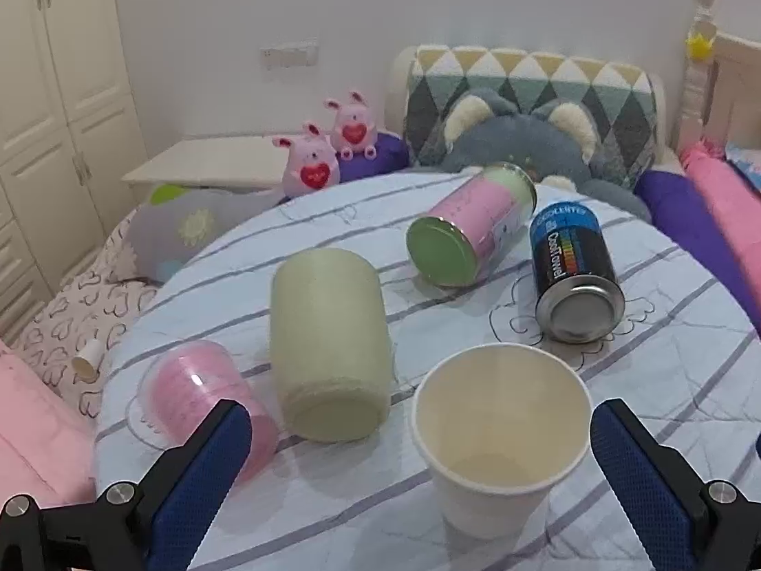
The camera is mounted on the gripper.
How broad is the pink can @ column 455, row 241 (cm)? Answer in JSON.
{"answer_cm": 6.1}
Could you tell me how far apart the pink cup @ column 188, row 378 and the pink can @ column 455, row 241 really are (cm)? Answer in JSON.
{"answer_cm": 20.9}
How far away does the pink can @ column 455, row 241 sit from the point where this was shot (cm)? Answer in JSON.
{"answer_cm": 31.9}
Give me the range from the camera to the white paper cup @ column 501, row 418. Give it in cm. Answer in JSON.
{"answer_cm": 20.2}
